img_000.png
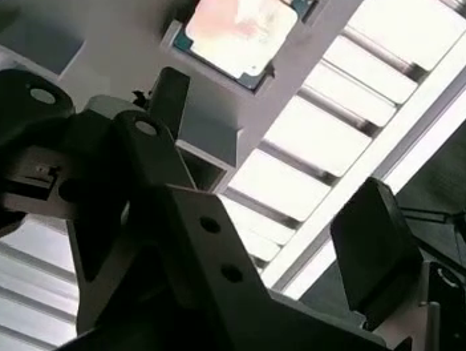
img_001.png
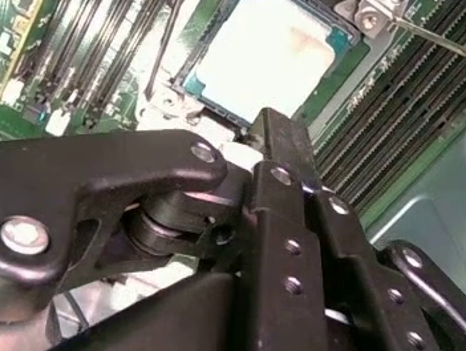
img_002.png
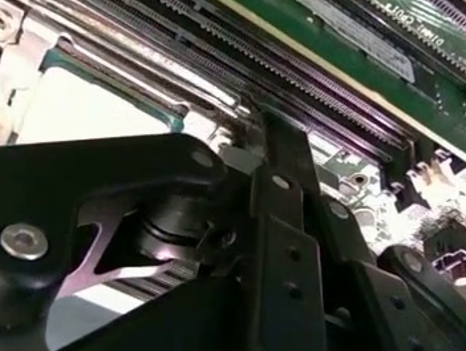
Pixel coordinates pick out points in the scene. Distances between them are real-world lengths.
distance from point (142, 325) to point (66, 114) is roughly 10 centimeters
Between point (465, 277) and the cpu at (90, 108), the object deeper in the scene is point (465, 277).
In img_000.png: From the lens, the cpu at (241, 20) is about 25 centimeters away.
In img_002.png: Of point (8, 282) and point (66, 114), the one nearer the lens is point (8, 282).
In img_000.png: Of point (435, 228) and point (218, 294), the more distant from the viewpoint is point (435, 228).
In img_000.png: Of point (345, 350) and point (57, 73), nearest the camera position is point (345, 350).
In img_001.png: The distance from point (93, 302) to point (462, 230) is 19 centimeters.
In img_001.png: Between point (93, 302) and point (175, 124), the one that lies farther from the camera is point (93, 302).
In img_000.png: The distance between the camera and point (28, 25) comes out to 26 centimeters.
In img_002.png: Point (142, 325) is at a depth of 7 centimeters.
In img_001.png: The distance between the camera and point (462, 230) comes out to 20 centimeters.
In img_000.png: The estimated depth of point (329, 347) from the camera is 8 centimeters.
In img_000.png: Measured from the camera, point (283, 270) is 36 centimeters away.
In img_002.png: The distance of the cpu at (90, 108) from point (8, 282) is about 9 centimeters.
